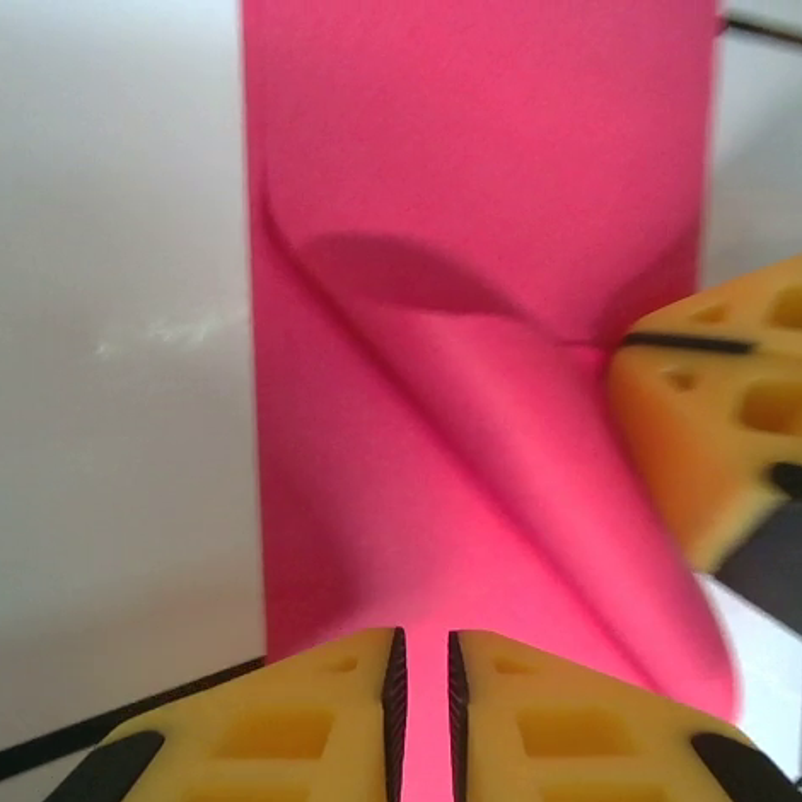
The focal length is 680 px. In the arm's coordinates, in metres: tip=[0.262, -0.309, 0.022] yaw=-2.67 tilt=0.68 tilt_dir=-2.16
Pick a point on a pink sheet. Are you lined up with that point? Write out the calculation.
Pink sheet: at (476, 169)
Going straight down, the gripper lands at: (372, 619)
Offset right in the picture ≈ 0.019 m
Offset up in the picture ≈ 0.070 m
Picture right, in the arm's axes = (cos(yaw), sin(yaw)) = (cos(-2.67), sin(-2.67)) = (-0.891, -0.454)
Picture up, in the arm's axes = (-sin(yaw), cos(yaw)) = (0.454, -0.891)
Move = offset right * picture right + offset up * picture up = 0.019 * (-0.891, -0.454) + 0.070 * (0.454, -0.891) = (0.015, -0.071) m
Goal = tip + move = (0.262, -0.309) + (0.015, -0.071) = (0.277, -0.380) m
Distance to move = sqrt(0.015^2 + (-0.071)^2) = 0.073 m
Lined up (within 0.02 m)? 0.073 >= 0.02, so no
